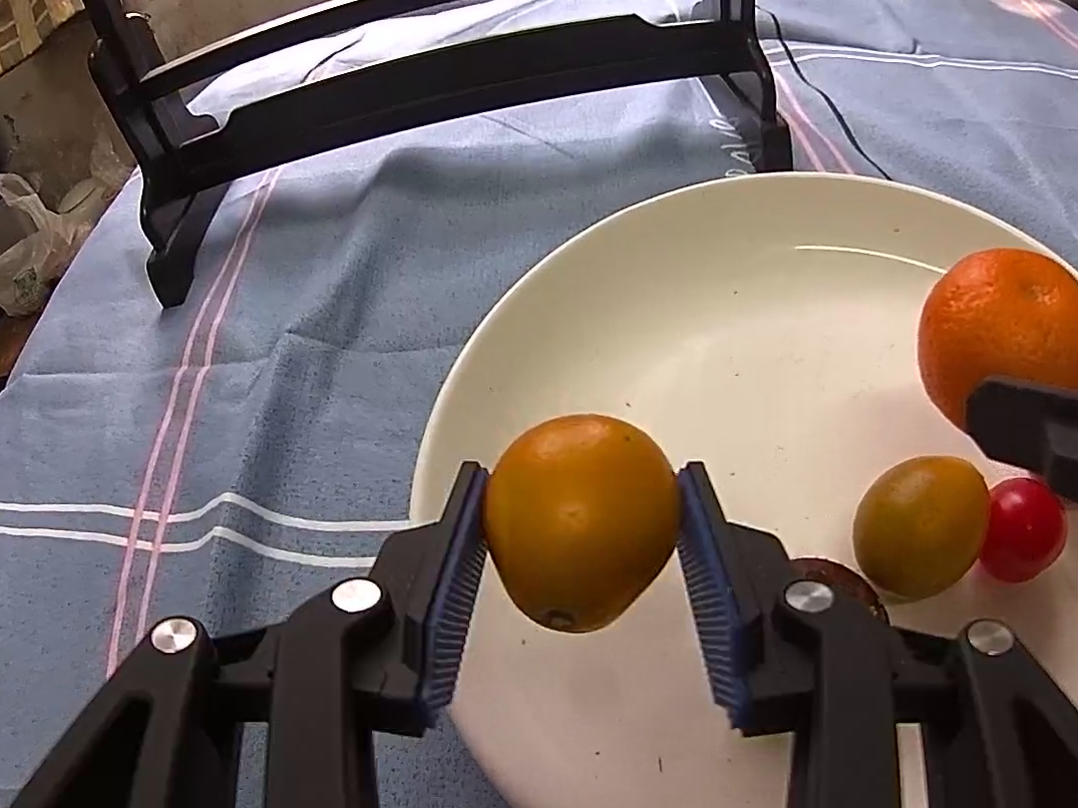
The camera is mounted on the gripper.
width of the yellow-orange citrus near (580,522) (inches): 1.5
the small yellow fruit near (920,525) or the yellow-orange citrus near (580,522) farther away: small yellow fruit
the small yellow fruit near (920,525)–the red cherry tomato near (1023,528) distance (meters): 0.037
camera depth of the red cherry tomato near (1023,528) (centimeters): 13.1
